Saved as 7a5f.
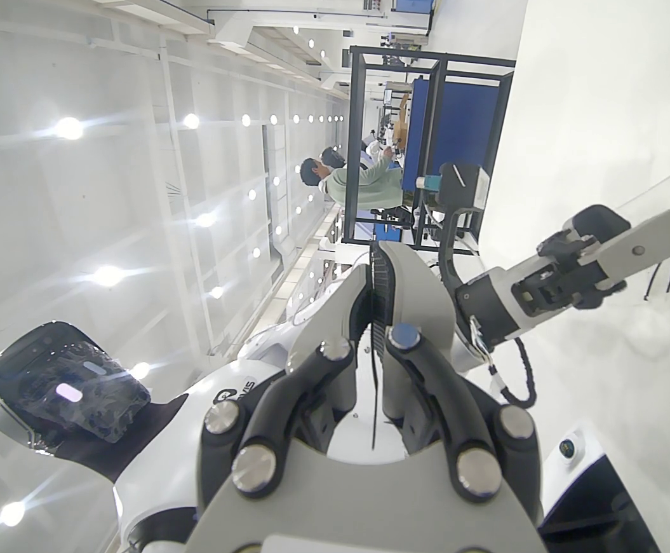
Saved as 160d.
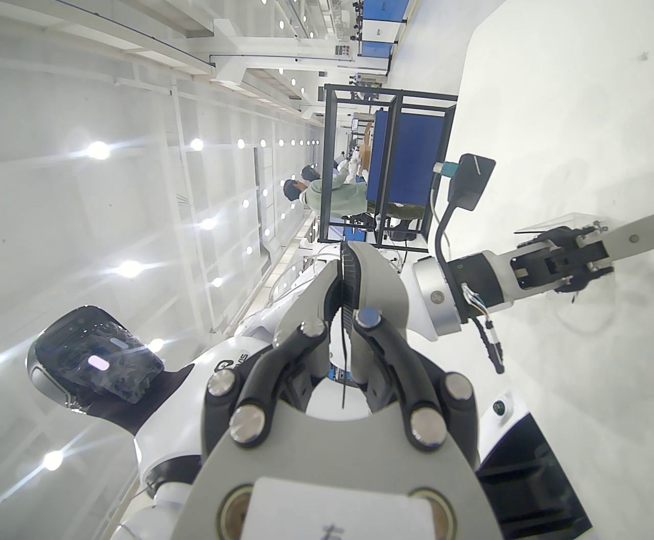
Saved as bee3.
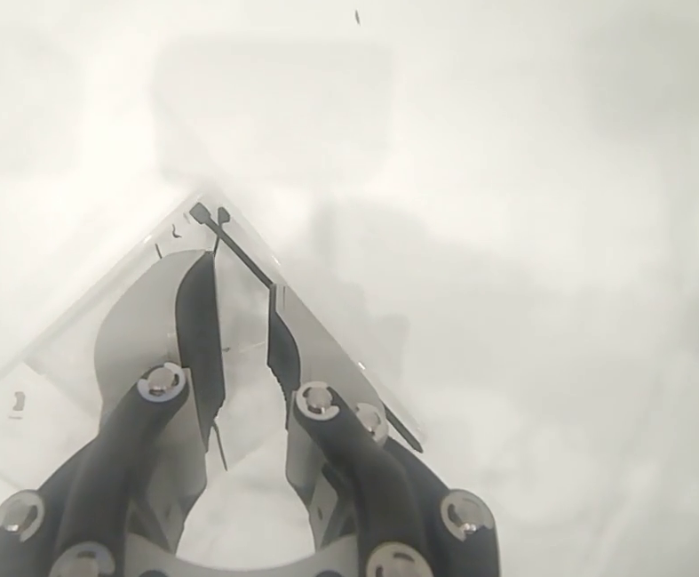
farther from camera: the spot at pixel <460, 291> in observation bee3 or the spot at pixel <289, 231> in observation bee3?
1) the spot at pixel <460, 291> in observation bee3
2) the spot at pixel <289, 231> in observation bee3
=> 1)
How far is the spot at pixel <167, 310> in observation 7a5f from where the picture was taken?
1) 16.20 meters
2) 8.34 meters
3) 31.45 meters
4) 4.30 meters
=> 4)
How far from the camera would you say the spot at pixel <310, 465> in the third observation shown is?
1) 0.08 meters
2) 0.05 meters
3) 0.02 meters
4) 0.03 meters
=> 1)
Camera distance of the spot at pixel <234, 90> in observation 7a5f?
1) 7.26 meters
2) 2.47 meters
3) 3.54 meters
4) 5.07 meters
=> 4)
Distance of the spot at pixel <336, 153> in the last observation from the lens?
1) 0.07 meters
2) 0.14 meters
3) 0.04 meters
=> 2)
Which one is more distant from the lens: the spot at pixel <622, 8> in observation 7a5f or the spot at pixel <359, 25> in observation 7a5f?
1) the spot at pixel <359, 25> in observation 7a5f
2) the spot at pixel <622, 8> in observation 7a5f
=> 1)
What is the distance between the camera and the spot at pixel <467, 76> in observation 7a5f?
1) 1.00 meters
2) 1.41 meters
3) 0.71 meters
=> 2)
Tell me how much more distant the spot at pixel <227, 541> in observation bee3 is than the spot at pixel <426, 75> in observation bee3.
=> 0.03 meters.
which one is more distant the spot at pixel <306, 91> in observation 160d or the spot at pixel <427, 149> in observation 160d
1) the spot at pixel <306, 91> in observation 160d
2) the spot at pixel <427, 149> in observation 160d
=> 1)
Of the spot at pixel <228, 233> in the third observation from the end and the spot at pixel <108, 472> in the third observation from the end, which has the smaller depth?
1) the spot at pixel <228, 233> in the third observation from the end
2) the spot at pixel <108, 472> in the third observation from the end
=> 2)
